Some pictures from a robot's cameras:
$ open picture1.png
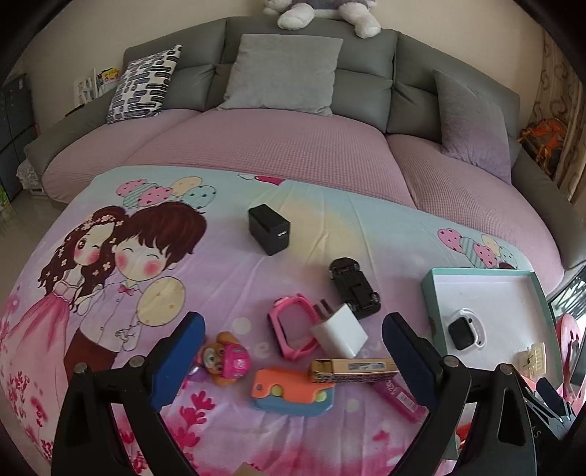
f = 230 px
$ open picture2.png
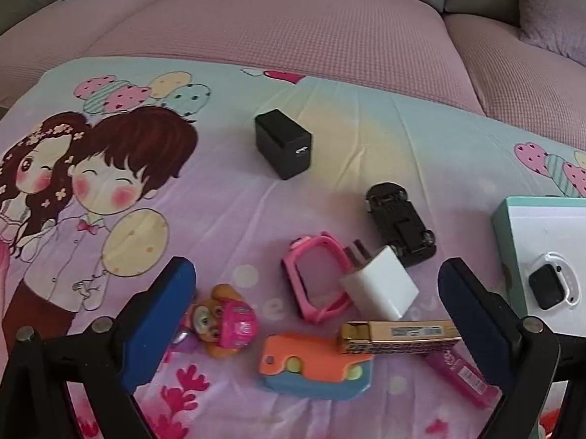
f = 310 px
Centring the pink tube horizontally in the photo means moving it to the left.
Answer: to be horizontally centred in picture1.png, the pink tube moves left.
